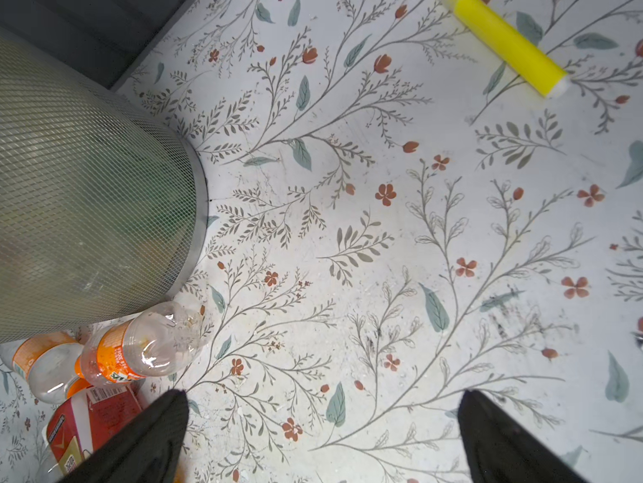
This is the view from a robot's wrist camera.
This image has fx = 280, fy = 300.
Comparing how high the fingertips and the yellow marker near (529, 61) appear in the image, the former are lower.
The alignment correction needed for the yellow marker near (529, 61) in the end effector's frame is 5 in right and 4 in up.
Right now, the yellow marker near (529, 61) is 9 in from the gripper tips.
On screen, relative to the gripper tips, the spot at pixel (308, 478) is lower.
